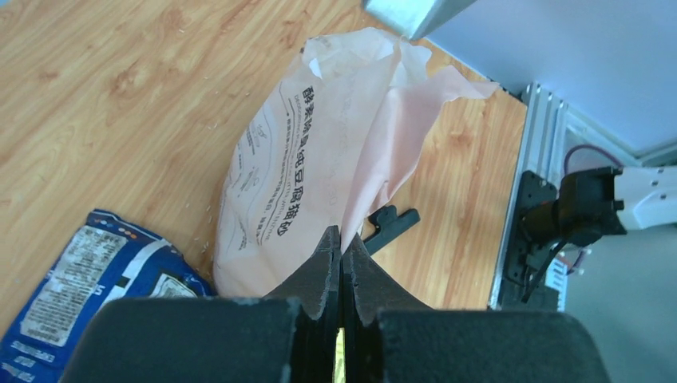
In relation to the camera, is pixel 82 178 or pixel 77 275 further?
pixel 82 178

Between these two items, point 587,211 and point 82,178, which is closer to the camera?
point 82,178

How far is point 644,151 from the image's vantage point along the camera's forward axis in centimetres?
71.5

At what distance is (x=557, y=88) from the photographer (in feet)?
2.229

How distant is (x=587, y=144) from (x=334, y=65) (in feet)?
2.158

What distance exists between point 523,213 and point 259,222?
1.517 ft

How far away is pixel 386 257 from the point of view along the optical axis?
45.4cm

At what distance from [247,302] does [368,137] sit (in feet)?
0.415

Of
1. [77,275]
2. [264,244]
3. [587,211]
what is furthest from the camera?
[587,211]

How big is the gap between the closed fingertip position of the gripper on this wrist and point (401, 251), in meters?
0.330

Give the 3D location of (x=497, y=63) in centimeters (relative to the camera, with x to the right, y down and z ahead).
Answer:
(30.3, -26.0, 67.9)

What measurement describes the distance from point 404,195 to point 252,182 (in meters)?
0.279

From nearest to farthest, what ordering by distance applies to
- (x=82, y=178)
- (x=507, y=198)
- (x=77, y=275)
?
(x=77, y=275) < (x=82, y=178) < (x=507, y=198)

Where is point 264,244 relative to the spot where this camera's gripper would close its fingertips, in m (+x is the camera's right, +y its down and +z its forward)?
(-0.047, 0.013, 0.058)

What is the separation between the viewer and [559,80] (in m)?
0.662

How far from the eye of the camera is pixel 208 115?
434 millimetres

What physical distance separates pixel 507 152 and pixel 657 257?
0.357 m

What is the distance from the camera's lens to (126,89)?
408mm

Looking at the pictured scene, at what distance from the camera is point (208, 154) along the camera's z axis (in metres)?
0.418

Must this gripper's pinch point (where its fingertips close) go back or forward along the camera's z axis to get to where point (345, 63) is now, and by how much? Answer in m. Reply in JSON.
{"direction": "forward", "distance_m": 0.082}

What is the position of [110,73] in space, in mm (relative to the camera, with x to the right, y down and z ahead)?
(-280, -145, 408)

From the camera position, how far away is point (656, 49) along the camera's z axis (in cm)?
55.3

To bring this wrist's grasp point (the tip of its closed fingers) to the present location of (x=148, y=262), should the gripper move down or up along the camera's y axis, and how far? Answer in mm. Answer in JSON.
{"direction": "down", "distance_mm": 45}

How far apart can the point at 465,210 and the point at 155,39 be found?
0.491 metres

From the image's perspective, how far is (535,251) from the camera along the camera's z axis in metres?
0.525

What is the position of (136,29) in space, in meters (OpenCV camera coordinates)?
(-0.266, -0.211, 0.437)
